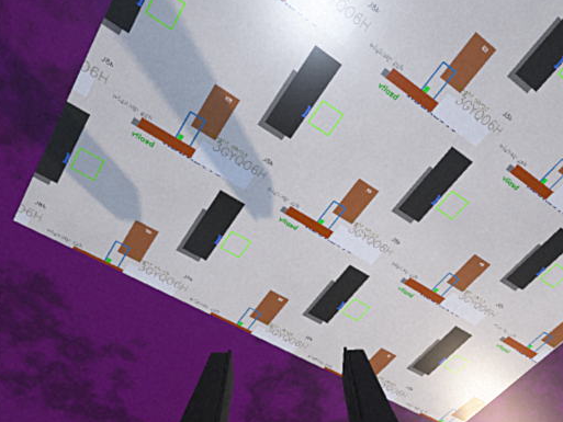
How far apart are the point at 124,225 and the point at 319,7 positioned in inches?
3.77

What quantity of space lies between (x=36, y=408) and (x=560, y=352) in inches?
9.09

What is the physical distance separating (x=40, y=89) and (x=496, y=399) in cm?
22.1

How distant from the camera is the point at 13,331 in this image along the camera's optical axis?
17.1cm

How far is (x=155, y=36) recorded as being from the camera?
0.401ft

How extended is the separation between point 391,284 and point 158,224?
0.090m

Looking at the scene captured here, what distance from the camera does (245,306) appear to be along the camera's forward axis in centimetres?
16.6

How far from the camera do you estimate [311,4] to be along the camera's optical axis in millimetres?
118

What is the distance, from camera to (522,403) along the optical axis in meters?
0.193

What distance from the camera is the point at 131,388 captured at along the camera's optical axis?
186 mm

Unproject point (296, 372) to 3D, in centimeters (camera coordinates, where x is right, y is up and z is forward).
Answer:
(0.7, -7.0, 18.2)

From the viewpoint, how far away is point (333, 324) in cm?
17.0

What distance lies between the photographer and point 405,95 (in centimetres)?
12.9

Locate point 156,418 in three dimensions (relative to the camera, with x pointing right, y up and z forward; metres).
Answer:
(-0.057, -0.094, 0.194)

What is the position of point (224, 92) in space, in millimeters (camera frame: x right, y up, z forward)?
(-17, 36, 129)

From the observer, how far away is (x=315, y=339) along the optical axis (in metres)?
0.174
